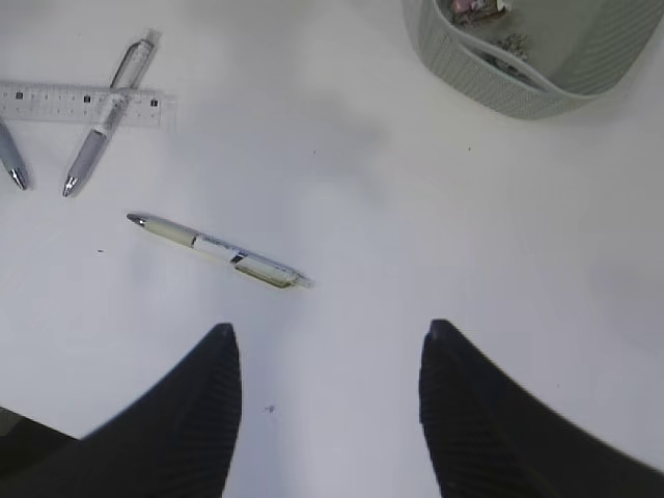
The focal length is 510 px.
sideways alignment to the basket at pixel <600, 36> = 22.8 centimeters right
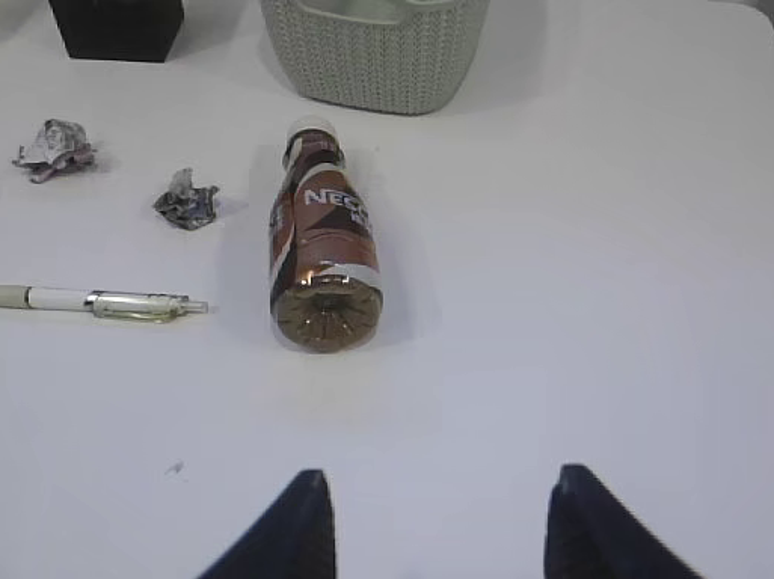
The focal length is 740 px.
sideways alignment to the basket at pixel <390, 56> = 2.3 centimeters left
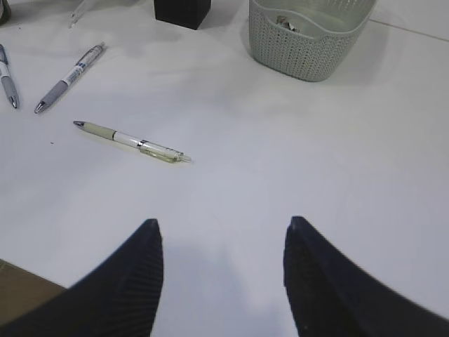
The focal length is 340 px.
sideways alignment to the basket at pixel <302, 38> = 10.7 centimeters right
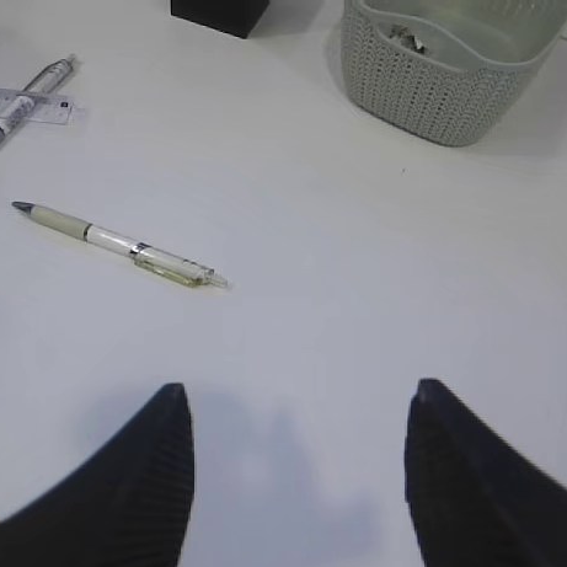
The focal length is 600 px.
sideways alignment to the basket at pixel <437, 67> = 10.3 centimeters right
